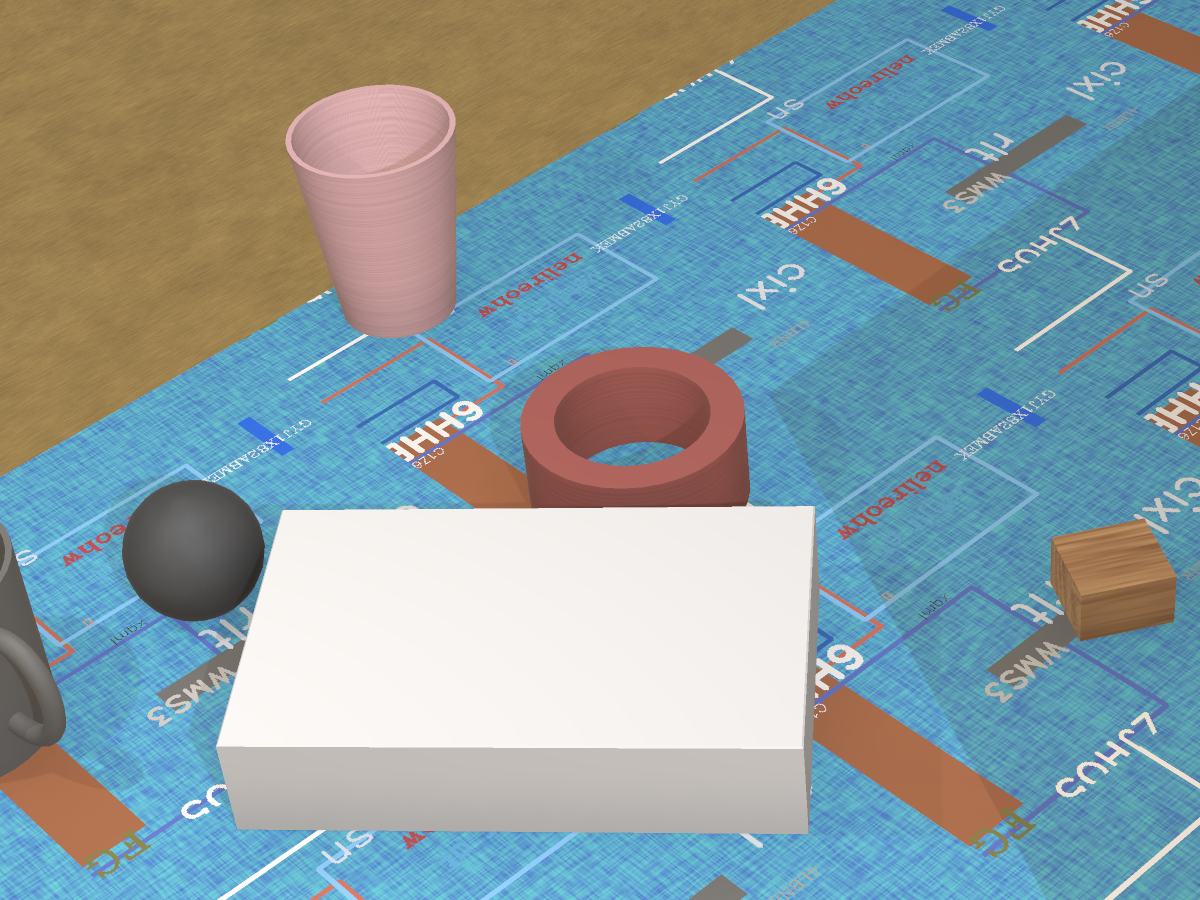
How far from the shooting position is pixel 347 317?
143.9 centimetres

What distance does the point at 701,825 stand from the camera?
1131 mm

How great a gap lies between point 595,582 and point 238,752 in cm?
17.6

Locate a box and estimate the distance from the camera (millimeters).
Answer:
(530, 672), 1144 millimeters

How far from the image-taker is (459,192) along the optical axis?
125.09 inches

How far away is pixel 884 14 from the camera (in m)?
1.643

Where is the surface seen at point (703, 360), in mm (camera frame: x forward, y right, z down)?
(1311, 51, -44)

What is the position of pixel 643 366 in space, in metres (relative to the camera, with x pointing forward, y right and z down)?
(1.312, 0.021, -0.041)

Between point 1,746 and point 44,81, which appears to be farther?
point 44,81

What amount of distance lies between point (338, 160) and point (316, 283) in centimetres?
164.2

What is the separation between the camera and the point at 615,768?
1.113m

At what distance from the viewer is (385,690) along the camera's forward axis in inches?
45.02

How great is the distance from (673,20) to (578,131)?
276 mm

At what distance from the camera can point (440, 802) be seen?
3.730ft

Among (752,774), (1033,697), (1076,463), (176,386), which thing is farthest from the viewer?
(176,386)

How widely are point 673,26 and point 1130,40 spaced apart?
1.874 meters

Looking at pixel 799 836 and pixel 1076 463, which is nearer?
pixel 799 836

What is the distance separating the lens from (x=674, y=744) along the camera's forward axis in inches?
43.43

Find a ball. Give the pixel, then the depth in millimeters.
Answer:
(193, 550), 1224 millimeters
